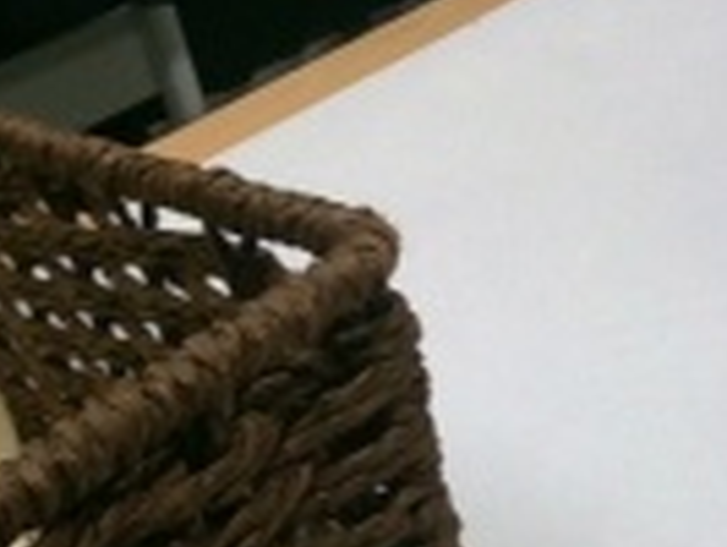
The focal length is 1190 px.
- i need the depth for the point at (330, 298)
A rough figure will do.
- It's roughly 14 cm from the lens.
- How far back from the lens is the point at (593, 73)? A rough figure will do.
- About 42 cm from the camera.
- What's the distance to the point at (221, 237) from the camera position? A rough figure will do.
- Roughly 19 cm from the viewpoint.
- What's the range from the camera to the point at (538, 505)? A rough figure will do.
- About 25 cm from the camera.
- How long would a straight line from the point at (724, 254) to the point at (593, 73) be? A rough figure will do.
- About 13 cm, straight-line.
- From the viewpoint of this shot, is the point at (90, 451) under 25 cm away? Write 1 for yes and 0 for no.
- 1
